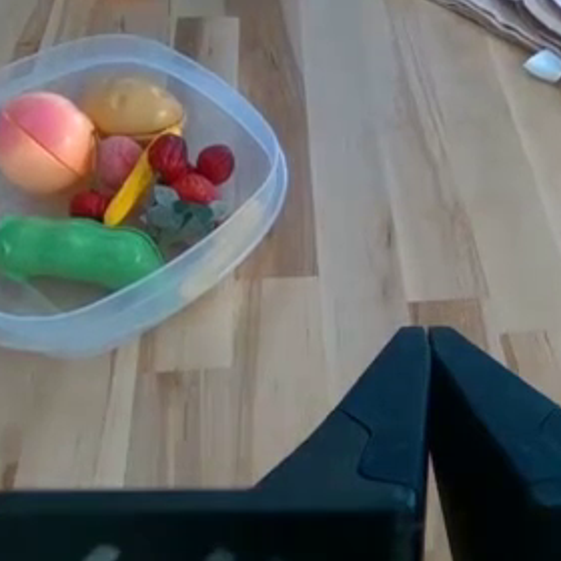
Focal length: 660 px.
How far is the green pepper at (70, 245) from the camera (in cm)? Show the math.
Real size ≈ 2.8 cm
Edge pixels: (68, 279), (73, 219)
Size in pixels = sqrt((73 - 68)^2 + (279 - 219)^2) = 60 px
Depth = focal length * real size / size in pixels = 660 * 2.8 / 60 = 30.8 cm
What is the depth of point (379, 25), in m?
0.471
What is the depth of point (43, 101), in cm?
32.5
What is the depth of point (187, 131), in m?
0.359
